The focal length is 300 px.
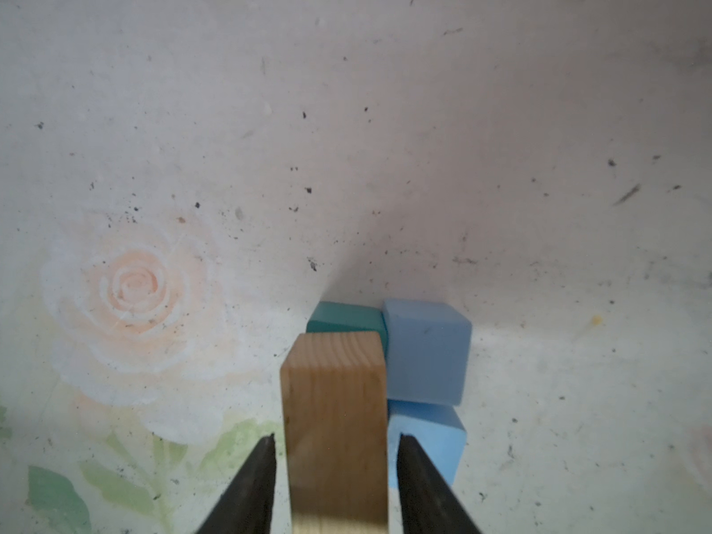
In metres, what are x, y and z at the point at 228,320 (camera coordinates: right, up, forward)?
(-0.062, -0.024, 0.139)

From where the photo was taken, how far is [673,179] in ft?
0.430

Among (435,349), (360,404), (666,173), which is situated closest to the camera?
(360,404)

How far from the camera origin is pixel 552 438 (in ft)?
0.472

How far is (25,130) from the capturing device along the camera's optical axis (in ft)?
0.426

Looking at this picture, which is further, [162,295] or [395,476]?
[162,295]

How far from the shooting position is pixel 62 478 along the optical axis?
14.9 cm

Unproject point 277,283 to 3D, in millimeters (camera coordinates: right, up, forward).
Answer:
(-37, -8, 137)

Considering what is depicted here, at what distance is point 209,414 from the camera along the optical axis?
0.144m

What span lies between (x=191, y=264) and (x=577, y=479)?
0.681 feet

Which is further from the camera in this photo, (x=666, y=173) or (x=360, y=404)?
(x=666, y=173)

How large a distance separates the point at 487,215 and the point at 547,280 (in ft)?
0.124

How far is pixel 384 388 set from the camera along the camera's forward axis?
80mm

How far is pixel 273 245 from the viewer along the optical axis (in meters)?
0.135

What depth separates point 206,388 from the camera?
14.3 centimetres

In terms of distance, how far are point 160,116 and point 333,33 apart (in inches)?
3.21

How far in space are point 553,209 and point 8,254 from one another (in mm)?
254

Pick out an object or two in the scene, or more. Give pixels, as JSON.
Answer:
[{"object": "teal cube", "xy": [342, 316]}]
